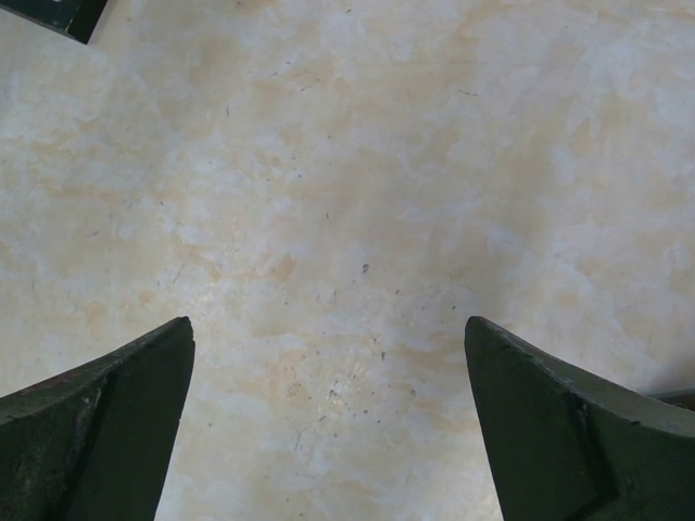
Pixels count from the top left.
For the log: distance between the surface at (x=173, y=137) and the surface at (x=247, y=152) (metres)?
~0.065 meters.
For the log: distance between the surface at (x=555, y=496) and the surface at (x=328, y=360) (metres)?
~0.224 meters.
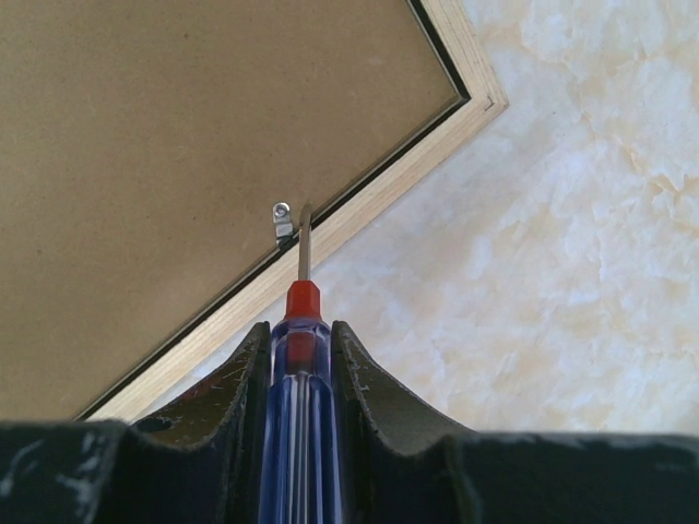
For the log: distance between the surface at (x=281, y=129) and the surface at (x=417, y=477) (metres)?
~0.184 meters.
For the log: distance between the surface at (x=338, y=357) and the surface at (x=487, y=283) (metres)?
~0.189 meters.
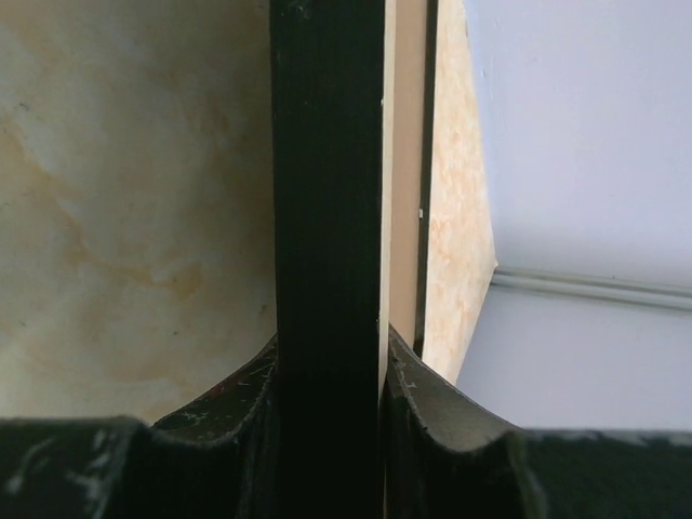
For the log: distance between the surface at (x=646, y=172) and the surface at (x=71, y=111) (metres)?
~0.593 meters.
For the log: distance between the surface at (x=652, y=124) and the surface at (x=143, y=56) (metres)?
~0.529 meters.
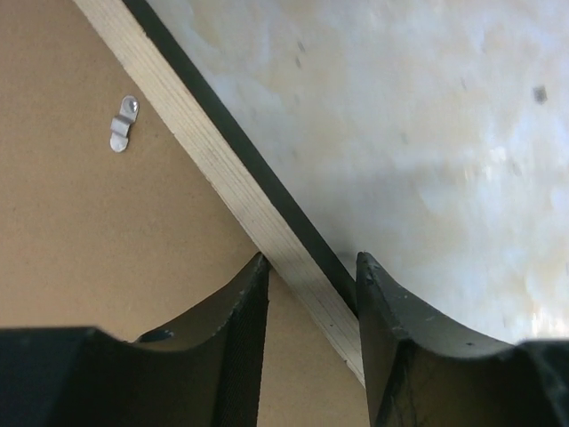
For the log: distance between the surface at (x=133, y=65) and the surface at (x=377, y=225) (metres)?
~0.108 meters.
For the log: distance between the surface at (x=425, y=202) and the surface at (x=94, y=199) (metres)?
~0.142 meters.
